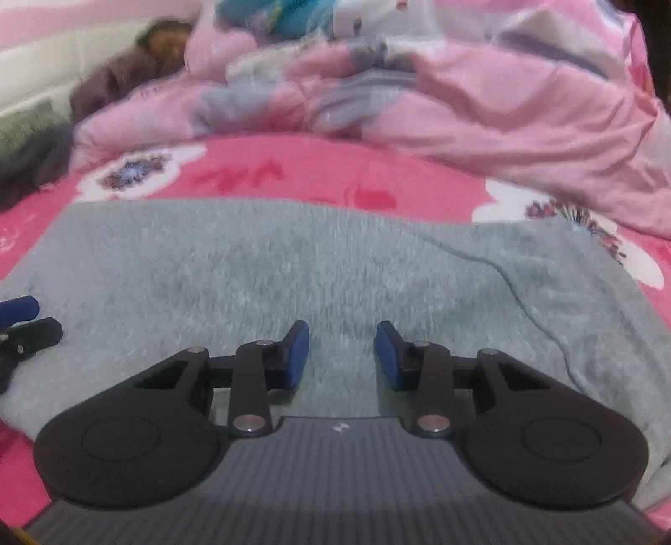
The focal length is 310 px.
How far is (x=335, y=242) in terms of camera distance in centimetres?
20.1

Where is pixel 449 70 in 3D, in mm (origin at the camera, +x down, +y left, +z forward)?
(-290, -165, 397)

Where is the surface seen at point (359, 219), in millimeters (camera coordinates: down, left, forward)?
(-28, -12, 217)

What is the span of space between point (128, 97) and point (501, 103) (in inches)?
33.62

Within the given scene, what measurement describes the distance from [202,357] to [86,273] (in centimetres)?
19.5

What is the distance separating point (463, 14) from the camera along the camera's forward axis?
1.317 ft

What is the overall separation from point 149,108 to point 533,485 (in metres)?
0.658

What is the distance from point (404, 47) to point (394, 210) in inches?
12.80

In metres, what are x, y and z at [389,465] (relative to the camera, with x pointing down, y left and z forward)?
(0.036, -0.008, 0.045)

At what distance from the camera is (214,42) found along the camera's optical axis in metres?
0.587

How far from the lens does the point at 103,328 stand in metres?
0.152

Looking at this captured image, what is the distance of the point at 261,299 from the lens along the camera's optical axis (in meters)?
0.171

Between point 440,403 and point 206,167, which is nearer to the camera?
point 440,403

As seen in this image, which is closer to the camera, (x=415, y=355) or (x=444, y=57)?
(x=415, y=355)

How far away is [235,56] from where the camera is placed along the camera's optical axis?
0.581m

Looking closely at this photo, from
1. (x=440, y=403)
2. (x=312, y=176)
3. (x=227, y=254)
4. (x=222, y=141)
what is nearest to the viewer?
(x=440, y=403)

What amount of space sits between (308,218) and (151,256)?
11.9cm

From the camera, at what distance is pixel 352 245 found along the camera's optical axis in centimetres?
19.9

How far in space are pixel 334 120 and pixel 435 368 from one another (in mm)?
469

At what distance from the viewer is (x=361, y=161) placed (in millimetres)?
395

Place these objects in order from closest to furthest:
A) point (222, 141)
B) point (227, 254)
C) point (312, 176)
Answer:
point (227, 254), point (312, 176), point (222, 141)

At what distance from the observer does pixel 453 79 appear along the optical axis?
39.5 centimetres

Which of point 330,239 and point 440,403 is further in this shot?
point 330,239
